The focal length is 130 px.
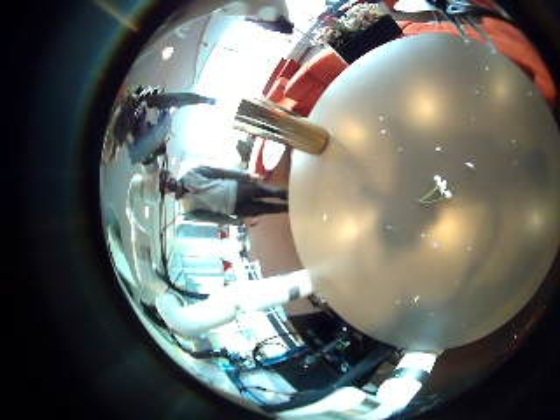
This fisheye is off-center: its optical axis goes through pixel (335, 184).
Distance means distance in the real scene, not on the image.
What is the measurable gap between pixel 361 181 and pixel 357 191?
0.087 ft

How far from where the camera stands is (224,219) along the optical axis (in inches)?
35.98

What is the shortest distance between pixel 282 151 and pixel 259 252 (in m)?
2.951

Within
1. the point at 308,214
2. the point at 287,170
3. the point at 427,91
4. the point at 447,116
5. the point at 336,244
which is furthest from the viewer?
the point at 287,170

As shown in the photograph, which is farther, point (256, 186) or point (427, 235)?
point (256, 186)

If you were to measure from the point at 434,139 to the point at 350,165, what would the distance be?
20.3cm

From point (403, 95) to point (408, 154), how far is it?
154 mm

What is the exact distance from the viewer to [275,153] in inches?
62.80

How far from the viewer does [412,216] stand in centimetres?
22.0

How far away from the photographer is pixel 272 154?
166.7cm

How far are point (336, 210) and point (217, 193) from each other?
1115 mm

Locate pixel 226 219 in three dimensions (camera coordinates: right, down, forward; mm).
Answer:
(-969, 306, 925)

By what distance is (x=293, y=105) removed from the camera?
5.276ft

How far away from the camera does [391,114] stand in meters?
0.272

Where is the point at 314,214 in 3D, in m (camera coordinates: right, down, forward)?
(-0.070, 0.094, 0.410)

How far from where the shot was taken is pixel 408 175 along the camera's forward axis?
0.234 meters

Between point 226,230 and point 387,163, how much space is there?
5240mm

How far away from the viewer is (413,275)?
193mm

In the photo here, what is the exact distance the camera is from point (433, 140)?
0.206 m

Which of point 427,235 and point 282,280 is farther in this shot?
point 282,280

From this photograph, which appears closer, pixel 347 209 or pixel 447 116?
pixel 447 116

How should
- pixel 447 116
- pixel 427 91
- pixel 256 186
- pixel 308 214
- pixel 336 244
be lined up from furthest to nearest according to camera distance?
1. pixel 256 186
2. pixel 308 214
3. pixel 336 244
4. pixel 427 91
5. pixel 447 116

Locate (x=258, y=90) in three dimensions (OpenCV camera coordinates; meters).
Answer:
(-2.558, -3.110, 3.288)
